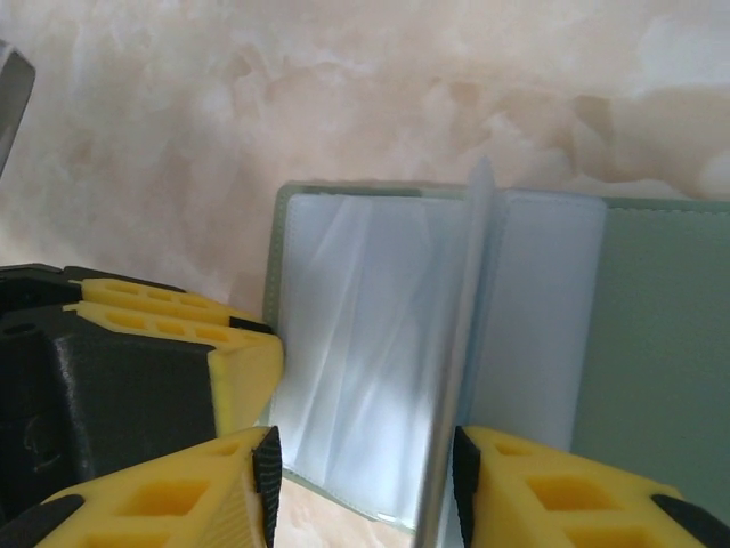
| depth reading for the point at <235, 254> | 17.9 cm. |
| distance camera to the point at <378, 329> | 14.0 cm. |
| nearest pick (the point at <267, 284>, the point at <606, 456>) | The point at <606, 456>. |
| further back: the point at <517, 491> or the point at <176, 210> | The point at <176, 210>. |
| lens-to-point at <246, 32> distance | 17.9 cm. |
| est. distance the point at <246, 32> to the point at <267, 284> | 10.2 cm. |
